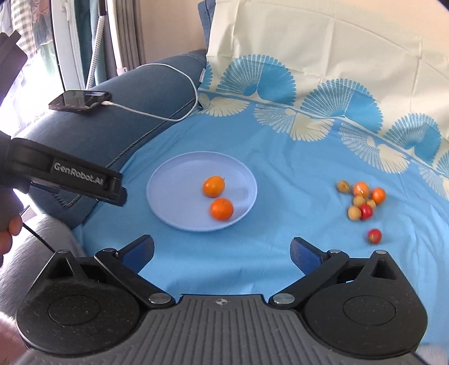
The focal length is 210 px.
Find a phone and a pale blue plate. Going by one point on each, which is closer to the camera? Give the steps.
Phone: at (80, 101), depth ~ 31.5 cm
Pale blue plate: at (174, 191), depth ~ 37.2 cm
Comparison: 31.5 < 37.2
Answer: phone
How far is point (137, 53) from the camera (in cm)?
82.1
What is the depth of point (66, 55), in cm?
65.9
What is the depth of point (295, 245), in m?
0.120
